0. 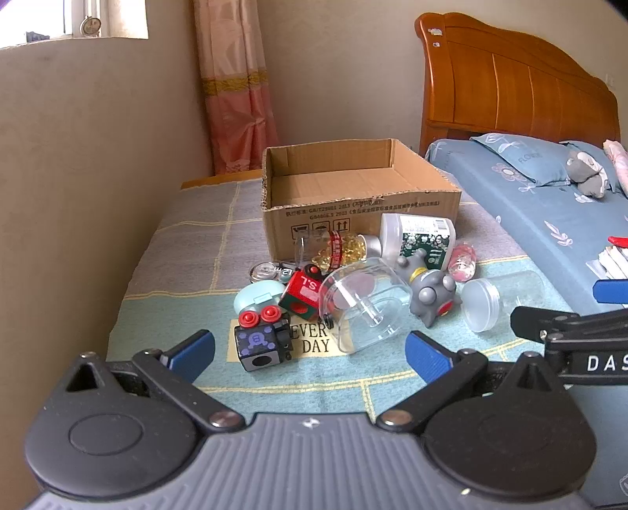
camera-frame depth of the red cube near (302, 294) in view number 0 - 26.9 centimeters
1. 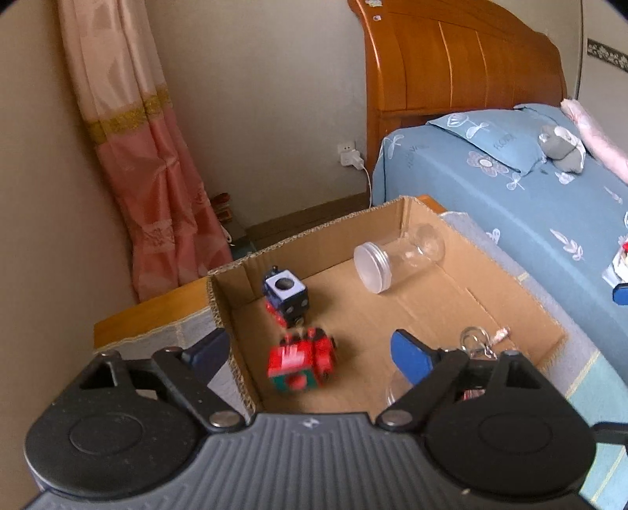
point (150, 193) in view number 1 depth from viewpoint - 65.7 centimeters
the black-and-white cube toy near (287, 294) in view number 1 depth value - 25.2 centimeters
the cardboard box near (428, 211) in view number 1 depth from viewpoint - 31.1 centimeters
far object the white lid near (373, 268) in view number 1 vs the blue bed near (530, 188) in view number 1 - The blue bed
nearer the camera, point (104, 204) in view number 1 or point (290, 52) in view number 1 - Point (104, 204) in view number 1
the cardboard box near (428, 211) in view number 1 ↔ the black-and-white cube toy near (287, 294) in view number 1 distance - 18.6 centimeters
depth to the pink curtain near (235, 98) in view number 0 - 83.7 centimeters
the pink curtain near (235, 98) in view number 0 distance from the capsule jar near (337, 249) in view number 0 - 80.2 centimeters
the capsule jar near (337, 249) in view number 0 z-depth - 30.7 centimeters
